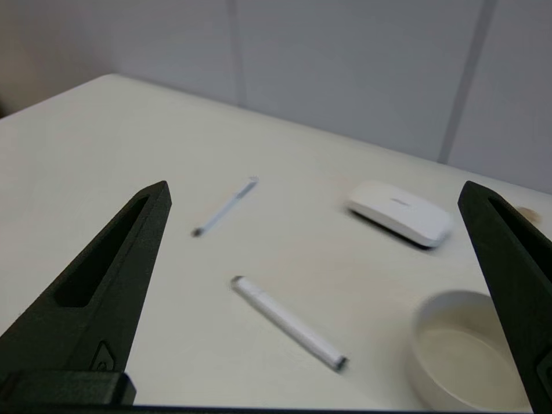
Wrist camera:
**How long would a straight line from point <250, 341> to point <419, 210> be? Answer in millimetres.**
261 millimetres

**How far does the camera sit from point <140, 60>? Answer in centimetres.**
87.3 centimetres

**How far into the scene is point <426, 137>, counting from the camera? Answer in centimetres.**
58.3 centimetres

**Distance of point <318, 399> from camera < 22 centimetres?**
Nope

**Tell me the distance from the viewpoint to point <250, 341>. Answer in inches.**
14.3 inches

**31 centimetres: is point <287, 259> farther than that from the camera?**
Yep

